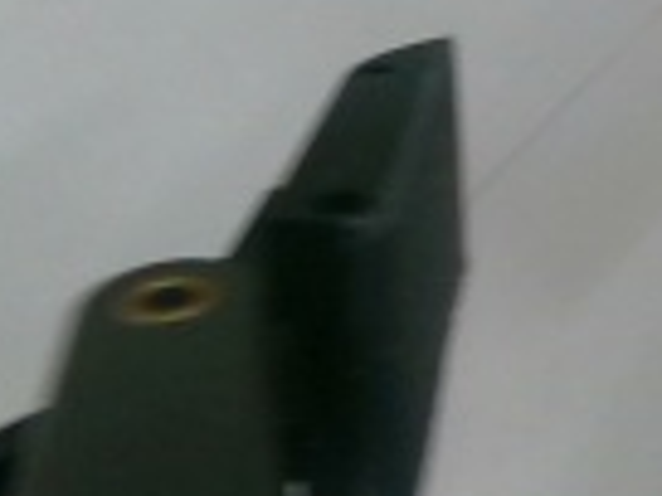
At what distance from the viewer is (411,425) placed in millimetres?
96

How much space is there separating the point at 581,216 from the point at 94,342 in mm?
214

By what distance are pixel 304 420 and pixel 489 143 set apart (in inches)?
7.90

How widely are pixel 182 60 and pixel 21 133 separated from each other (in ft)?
0.139

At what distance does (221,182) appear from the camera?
0.272 metres

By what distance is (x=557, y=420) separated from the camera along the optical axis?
0.818ft

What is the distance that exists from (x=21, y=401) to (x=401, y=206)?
169 millimetres

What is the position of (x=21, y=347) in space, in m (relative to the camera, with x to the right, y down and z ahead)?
(-0.062, 0.021, 0.247)

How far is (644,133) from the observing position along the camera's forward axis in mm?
294

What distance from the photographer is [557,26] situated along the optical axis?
0.310m

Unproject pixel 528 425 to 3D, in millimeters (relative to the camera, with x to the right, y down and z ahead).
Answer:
(46, 42, 248)

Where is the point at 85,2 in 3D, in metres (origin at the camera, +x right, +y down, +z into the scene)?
(-0.060, -0.063, 0.294)

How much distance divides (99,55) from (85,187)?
0.039 meters

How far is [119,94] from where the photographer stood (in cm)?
28.1

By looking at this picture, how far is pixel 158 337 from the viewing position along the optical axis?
8.1cm

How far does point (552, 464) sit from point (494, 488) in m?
0.015

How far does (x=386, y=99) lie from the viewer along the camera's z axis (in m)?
0.106

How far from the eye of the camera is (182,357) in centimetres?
7.8
